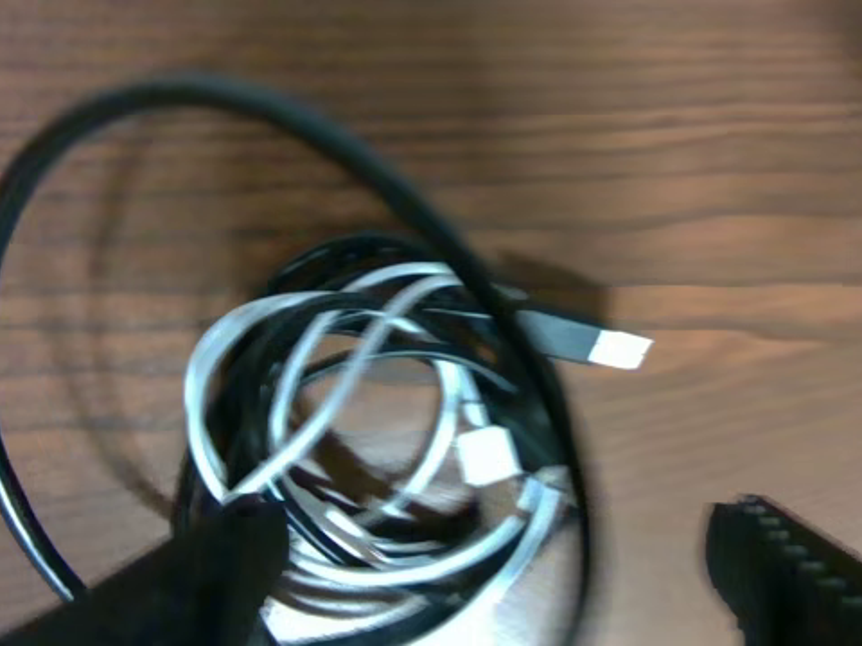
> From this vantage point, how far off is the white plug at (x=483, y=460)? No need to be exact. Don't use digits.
one hundred sixty-two millimetres
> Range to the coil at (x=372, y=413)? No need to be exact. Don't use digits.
one hundred seventy-five millimetres
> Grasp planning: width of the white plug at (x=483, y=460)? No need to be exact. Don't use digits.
fifteen millimetres
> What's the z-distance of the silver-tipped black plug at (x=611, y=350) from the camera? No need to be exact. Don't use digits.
one hundred ninety millimetres
